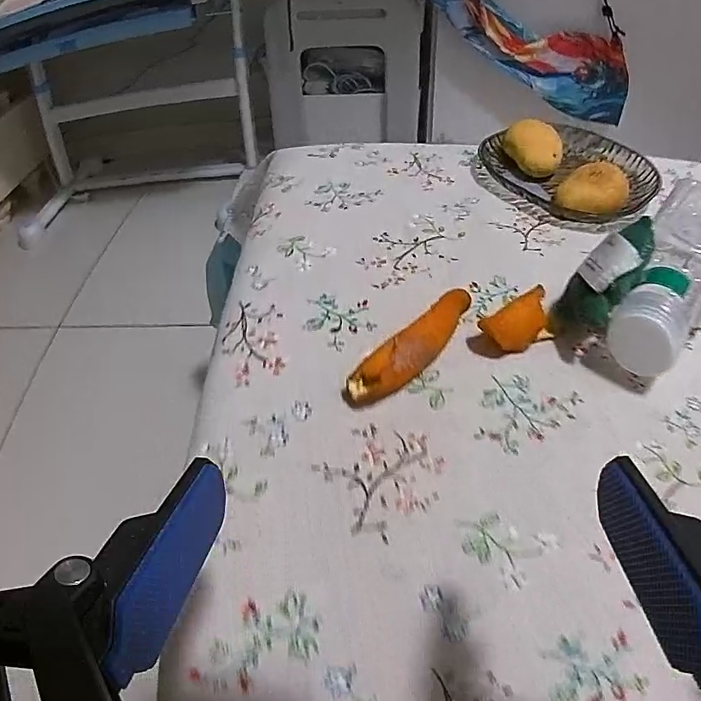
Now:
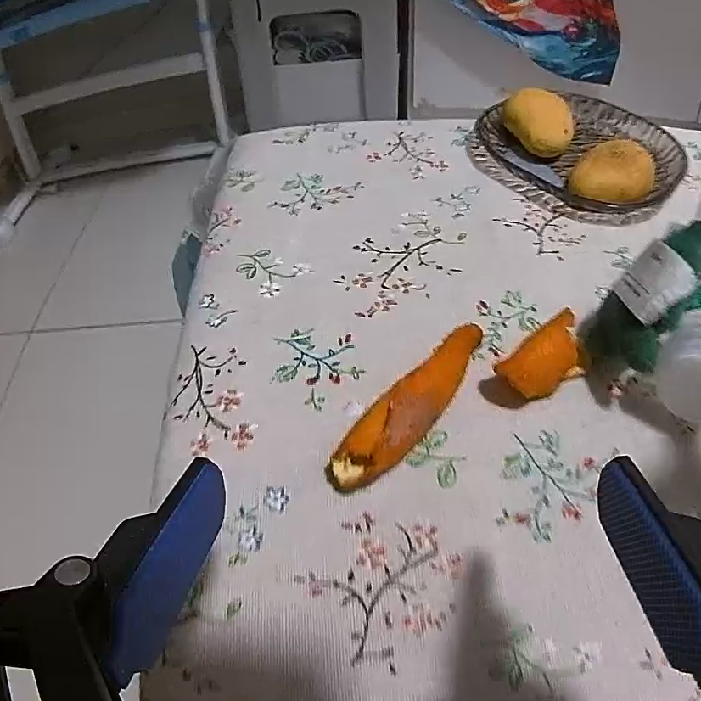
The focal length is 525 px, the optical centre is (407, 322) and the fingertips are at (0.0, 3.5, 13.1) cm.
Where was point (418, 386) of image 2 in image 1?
[417, 331]
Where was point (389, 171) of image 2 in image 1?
[405, 183]
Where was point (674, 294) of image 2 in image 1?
[621, 268]
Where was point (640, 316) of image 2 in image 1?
[593, 286]
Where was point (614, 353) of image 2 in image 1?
[576, 320]
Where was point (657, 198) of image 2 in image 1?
[629, 211]
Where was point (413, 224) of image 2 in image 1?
[422, 223]
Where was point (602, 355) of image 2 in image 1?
[568, 324]
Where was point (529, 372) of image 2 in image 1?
[505, 329]
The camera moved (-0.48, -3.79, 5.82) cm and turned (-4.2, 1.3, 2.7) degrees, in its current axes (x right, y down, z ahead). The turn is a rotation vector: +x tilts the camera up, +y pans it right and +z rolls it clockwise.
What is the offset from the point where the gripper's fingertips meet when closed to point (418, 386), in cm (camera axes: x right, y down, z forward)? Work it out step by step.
In image 1: (417, 331)
Lens distortion: small
Corrected for the turn = (417, 331) rotated by (4.2, -1.3, -2.7) degrees = (405, 292)
Parallax in y = 292 - 386 = -94 px
Pixels from centre = 292 - 322 = -30 px
Depth = (focal length * move down - pixels from centre * move ahead) / parallax = (525 * (-3.79) - (-30) * 5.82) / (-94) = (-1989.75 - (-174.6)) / (-94) = -1815.15 / (-94) = 19.3 cm
Right of the camera = (x - centre x) * depth / focal length = (418 - 407) * 19.3 / 525 = 0.4 cm
Down from the camera = (y - centre y) * depth / focal length = (386 - 322) * 19.3 / 525 = 2.4 cm
From the fingertips = (right, down, depth) - fingertips = (0.4, 2.4, 19.3) - (0.0, 3.5, 13.1) = (0.4, -1.1, 6.2) cm
If I closed now, would that point be between the fingertips? no
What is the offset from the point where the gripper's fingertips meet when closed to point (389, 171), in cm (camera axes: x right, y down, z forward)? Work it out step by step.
In image 1: (405, 183)
Lens distortion: small
Corrected for the turn = (405, 183) rotated by (4.2, -1.3, -2.7) degrees = (385, 141)
Parallax in y = 141 - 171 = -30 px
Pixels from centre = 141 - 322 = -181 px
Depth = (focal length * move down - pixels from centre * move ahead) / parallax = (525 * (-3.79) - (-181) * 5.82) / (-30) = (-1989.75 - (-1053.42)) / (-30) = -936.33 / (-30) = 31.2 cm
Right of the camera ~ -1.1 cm
Down from the camera ~ -9.3 cm
From the fingertips = (right, down, depth) - fingertips = (-1.1, -9.3, 31.2) - (0.0, 3.5, 13.1) = (-1.1, -12.8, 18.1) cm
If I closed now, would that point be between the fingertips? no
